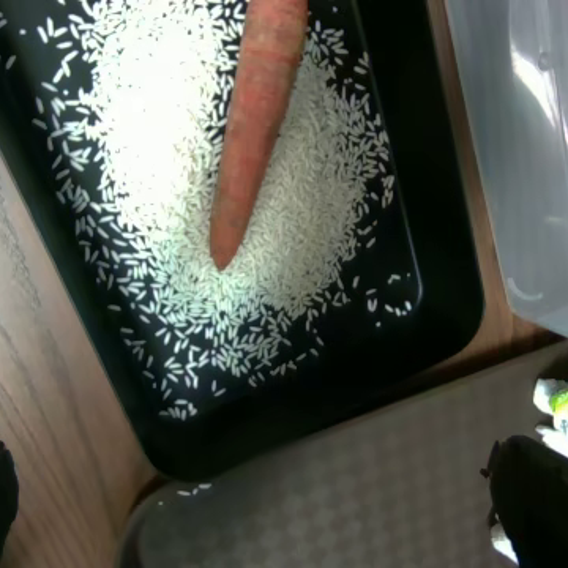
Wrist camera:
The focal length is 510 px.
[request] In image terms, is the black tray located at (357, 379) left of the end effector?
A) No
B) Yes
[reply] A
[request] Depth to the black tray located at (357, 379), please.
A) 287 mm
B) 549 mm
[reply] A
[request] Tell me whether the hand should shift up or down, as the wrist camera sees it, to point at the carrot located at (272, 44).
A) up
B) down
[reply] A
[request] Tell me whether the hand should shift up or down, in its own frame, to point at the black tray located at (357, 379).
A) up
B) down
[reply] B
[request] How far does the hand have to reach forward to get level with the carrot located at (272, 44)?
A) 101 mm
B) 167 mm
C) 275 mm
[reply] B
